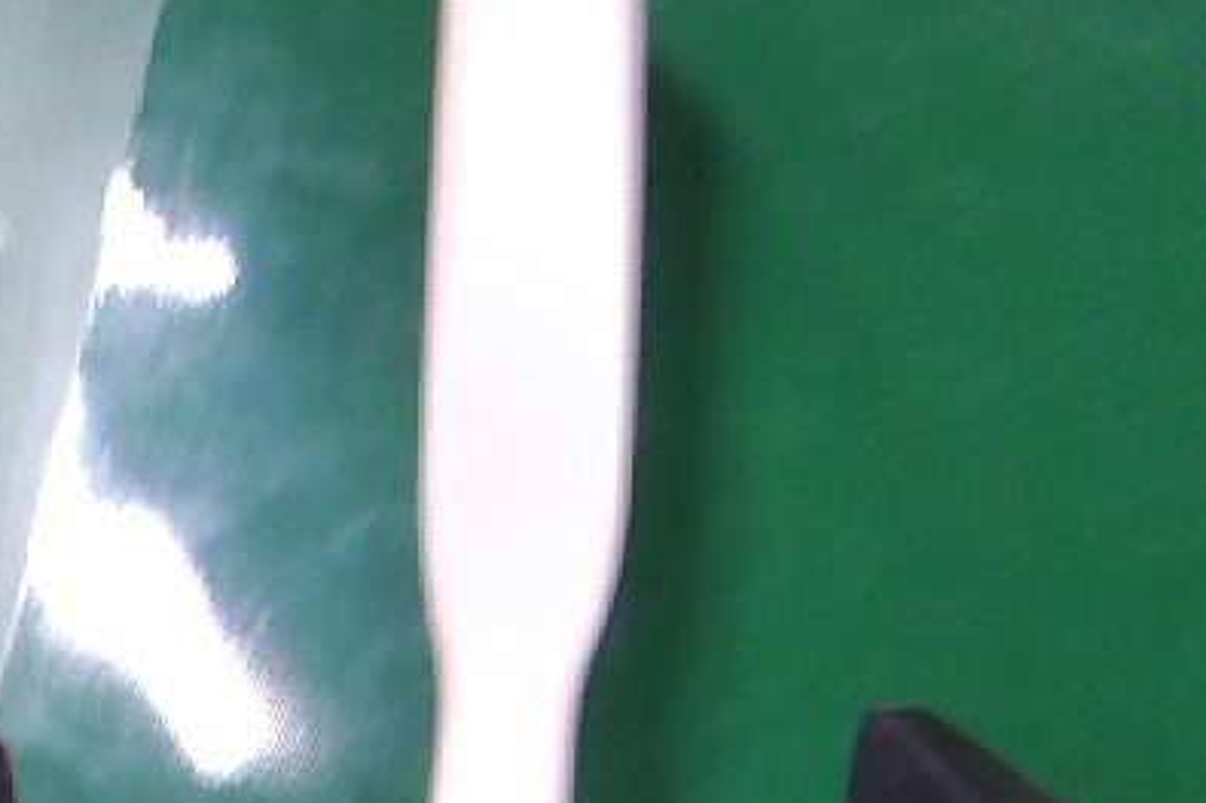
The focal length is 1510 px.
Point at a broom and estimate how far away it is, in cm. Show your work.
Position in the image: (526, 322)
Opposite edges: (422, 574), (614, 583)
Size in pixels = √((614 − 422)² + (583 − 574)²) = 192 px
Actual size ≈ 3.5 cm
Depth = focal length × actual size ÷ size in pixels = 1510 × 3.5 ÷ 192 = 27.5 cm
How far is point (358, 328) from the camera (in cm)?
33.9
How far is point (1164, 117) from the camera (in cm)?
33.2
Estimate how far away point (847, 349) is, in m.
0.328
